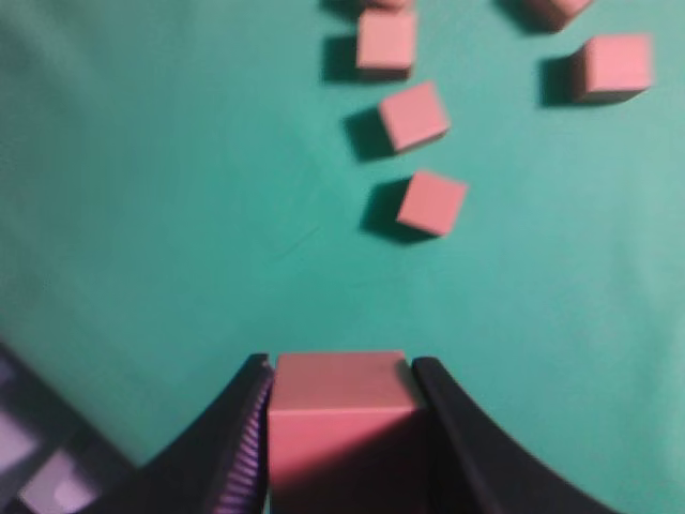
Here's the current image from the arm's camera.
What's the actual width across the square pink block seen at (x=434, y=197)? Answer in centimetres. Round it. roughly 3 cm
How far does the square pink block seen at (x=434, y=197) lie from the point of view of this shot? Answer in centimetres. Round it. roughly 30 cm
